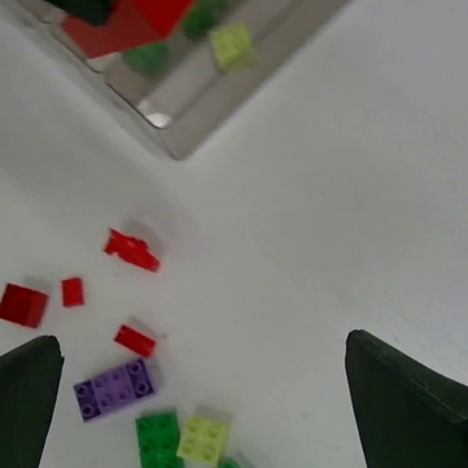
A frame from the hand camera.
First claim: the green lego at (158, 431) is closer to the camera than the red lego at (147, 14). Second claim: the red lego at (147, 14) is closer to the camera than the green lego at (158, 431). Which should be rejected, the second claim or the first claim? the first claim
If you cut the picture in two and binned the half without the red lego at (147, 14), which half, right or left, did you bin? right
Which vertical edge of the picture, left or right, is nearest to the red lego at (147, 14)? left
